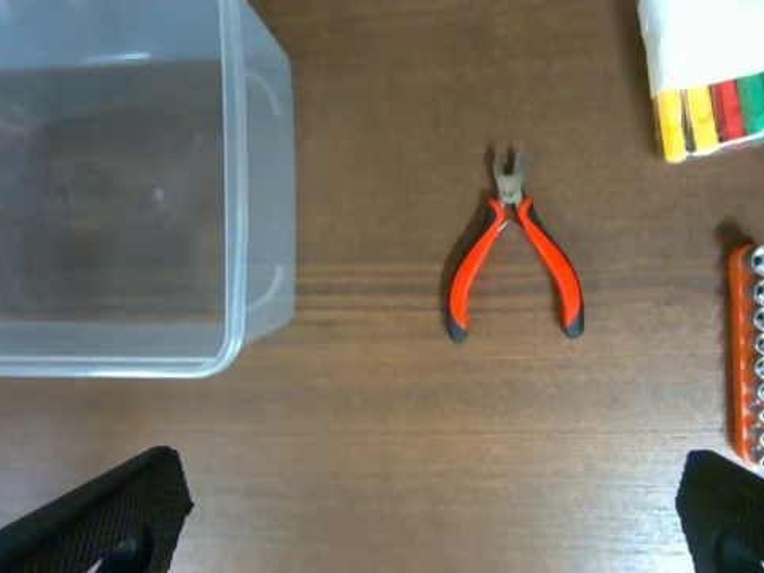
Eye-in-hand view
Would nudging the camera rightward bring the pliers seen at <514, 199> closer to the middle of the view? yes
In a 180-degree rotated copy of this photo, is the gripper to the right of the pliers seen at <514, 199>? yes
